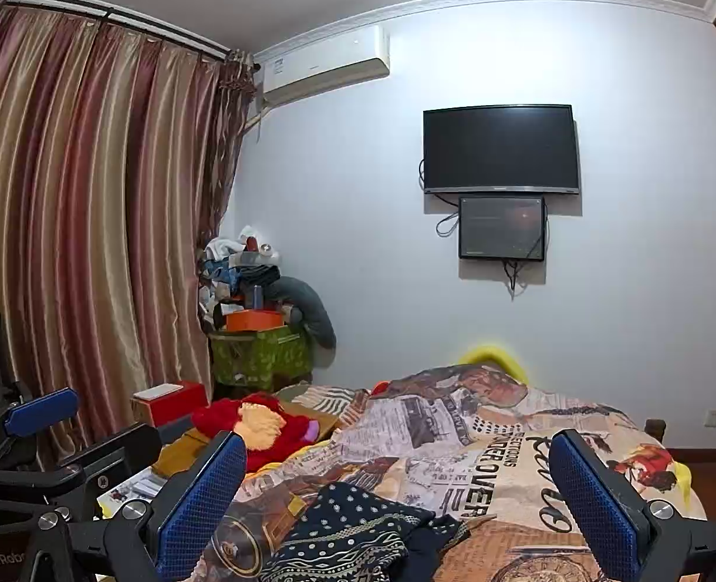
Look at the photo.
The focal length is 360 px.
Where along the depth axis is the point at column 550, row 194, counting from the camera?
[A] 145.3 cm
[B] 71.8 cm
A
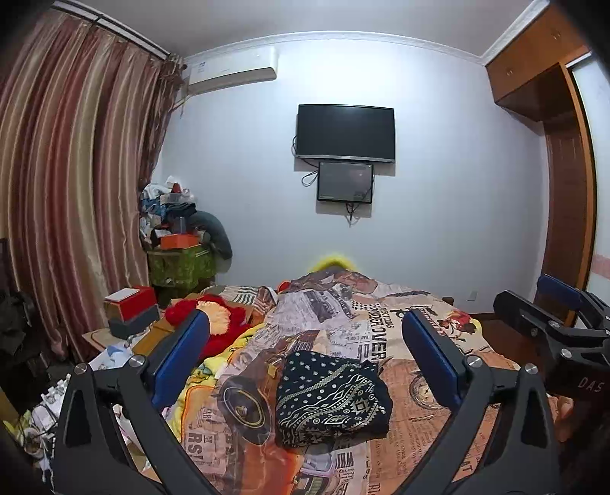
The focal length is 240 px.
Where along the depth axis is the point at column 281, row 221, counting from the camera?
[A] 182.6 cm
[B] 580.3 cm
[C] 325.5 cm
A
